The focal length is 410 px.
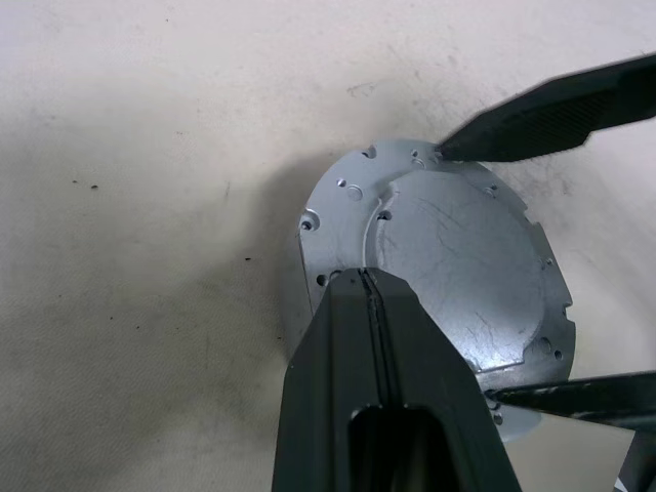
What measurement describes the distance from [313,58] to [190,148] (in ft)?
0.247

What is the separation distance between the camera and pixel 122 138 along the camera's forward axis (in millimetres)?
131

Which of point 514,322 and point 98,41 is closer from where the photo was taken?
point 514,322

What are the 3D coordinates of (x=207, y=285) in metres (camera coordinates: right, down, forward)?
(-0.036, 0.011, 0.122)

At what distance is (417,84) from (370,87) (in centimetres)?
3.0

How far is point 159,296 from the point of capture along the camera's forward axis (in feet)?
0.383

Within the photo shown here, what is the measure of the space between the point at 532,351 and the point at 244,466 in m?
0.088

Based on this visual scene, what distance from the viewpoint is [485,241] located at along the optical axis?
12.7 centimetres

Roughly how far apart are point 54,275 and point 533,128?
0.479ft

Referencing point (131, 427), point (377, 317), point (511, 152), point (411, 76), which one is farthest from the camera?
point (411, 76)

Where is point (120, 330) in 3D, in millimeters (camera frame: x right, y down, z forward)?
(-57, 22, 110)

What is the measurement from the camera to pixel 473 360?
111mm

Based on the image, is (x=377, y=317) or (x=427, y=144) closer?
(x=377, y=317)

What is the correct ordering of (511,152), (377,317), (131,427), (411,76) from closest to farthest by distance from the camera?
(377,317) < (131,427) < (511,152) < (411,76)

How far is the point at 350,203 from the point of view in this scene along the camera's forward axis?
117 mm

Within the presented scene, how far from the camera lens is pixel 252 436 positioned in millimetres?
113

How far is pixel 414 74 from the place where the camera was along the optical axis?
7.96 inches

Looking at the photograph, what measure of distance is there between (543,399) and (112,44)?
17.7cm

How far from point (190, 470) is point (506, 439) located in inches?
3.32

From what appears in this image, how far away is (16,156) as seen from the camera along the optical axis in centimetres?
11.8

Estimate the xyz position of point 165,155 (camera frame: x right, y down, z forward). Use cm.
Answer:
(-5.3, -3.1, 13.3)

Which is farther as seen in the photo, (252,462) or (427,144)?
(427,144)

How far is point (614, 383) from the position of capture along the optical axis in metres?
0.099
